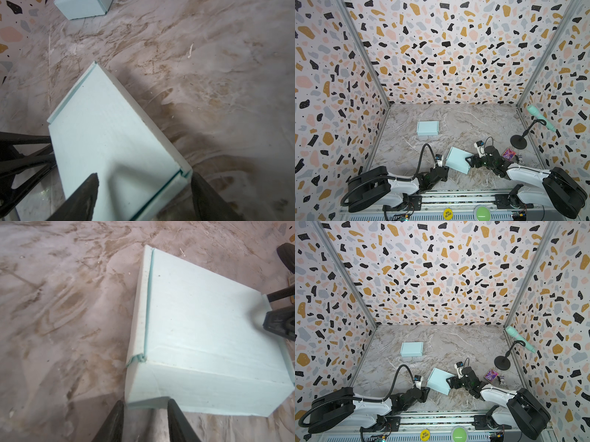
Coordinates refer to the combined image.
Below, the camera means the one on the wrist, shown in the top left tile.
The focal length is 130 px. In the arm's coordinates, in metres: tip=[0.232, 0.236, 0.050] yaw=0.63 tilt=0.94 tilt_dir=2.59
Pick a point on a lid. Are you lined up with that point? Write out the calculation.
Lid: at (107, 133)
Going straight down, the gripper lands at: (143, 179)
Error right in the image ~ -0.033 m
Error up in the image ~ 0.034 m
Image right, in the arm's axes = (cos(yaw), sin(yaw)) = (cos(0.63), sin(0.63)) = (0.808, 0.589)
Image up, in the arm's axes = (-sin(yaw), cos(yaw)) = (-0.589, 0.808)
Move = error right * image right + error up * image up = -0.033 * (0.808, 0.589) + 0.034 * (-0.589, 0.808) = (-0.047, 0.008) m
Goal = tip + move = (0.232, 0.236) + (-0.047, 0.008) = (0.185, 0.244) m
Distance to move = sqrt((-0.047)**2 + 0.008**2) = 0.048 m
Lined up (within 0.02 m)? 0.048 >= 0.02, so no
